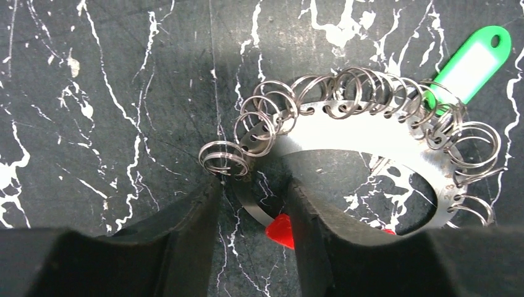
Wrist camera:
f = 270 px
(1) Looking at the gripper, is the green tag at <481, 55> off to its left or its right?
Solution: right
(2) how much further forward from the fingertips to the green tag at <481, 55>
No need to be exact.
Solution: 4cm
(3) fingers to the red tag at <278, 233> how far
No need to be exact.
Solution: 3cm
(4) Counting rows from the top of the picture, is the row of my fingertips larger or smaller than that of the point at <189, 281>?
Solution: smaller
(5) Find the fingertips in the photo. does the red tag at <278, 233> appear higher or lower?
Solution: lower
